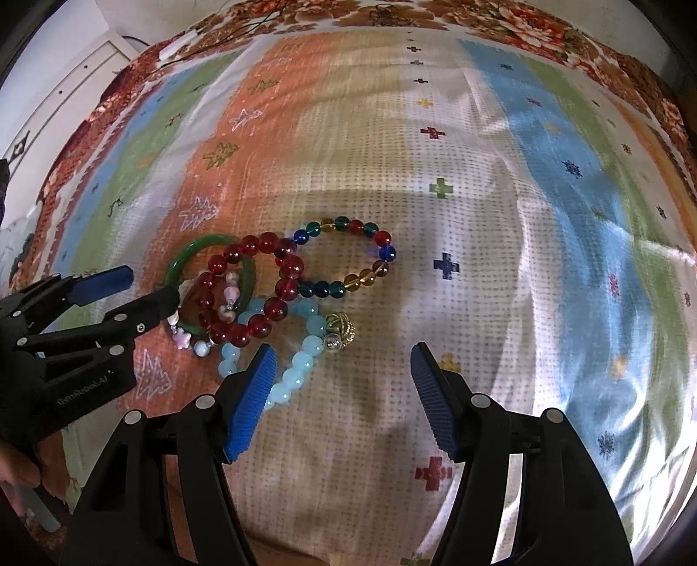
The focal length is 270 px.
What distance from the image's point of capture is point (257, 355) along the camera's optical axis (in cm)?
10.4

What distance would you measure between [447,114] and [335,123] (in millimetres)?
101

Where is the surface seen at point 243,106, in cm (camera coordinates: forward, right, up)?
(24.1, -12.0, 20.5)

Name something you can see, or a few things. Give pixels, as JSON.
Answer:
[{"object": "pale blue bracelet", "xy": [301, 355]}]

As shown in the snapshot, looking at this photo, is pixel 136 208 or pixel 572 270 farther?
pixel 136 208

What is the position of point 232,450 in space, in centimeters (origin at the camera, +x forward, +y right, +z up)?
(6.4, -3.4, -4.9)

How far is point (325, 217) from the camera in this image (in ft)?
0.551

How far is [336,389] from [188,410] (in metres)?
0.081

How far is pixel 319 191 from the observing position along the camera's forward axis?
176mm

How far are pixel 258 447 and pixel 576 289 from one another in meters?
0.215

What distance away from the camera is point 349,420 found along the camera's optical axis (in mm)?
126

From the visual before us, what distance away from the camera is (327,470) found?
0.117 meters

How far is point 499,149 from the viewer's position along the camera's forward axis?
173mm

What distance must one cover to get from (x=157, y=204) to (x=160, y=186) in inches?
1.04

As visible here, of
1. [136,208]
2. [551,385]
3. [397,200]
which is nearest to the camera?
[551,385]

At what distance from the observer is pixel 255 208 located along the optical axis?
0.181m

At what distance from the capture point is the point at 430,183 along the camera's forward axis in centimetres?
16.5
